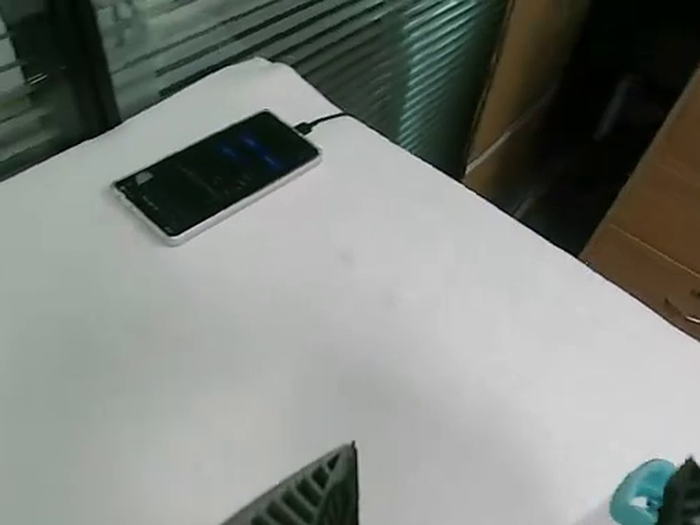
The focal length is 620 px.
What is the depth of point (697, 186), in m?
1.03
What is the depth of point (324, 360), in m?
0.41
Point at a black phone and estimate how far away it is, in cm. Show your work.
Position in the image: (217, 172)
Endpoints: (141, 212), (300, 134)
Apparent span = √((300 − 141)² + (212 − 134)²) = 177 px
True span ≈ 13.4 cm
Distance = focal length × true span ÷ apparent span = 620 × 13.4 ÷ 177 = 46.9 cm
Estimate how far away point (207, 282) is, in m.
0.42
